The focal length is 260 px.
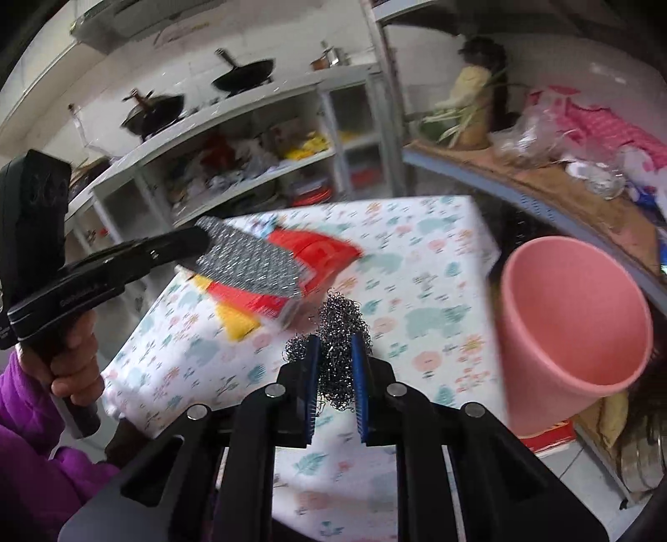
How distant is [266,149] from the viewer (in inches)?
45.67

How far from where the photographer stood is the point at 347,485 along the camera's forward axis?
14.1cm

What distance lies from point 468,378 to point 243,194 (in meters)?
1.422

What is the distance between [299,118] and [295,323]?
1.301 m

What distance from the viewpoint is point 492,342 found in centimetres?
19.6

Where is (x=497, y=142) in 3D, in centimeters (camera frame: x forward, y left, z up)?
(36.6, -31.0, 25.1)

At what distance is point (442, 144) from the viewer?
486mm

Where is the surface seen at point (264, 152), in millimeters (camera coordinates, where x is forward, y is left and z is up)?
(1044, 315, 555)

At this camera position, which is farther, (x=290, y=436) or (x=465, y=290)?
(x=465, y=290)

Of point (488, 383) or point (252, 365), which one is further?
point (252, 365)

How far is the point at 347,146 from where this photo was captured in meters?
0.991

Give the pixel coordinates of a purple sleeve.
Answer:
[29, 438]

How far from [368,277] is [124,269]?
0.259 meters

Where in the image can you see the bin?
[571, 325]

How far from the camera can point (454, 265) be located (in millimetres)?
282

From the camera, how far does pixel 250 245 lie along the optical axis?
0.170 m

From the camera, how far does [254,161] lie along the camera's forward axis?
1.030m

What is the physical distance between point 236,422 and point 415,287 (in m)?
0.250

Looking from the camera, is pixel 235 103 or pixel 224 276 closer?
pixel 224 276
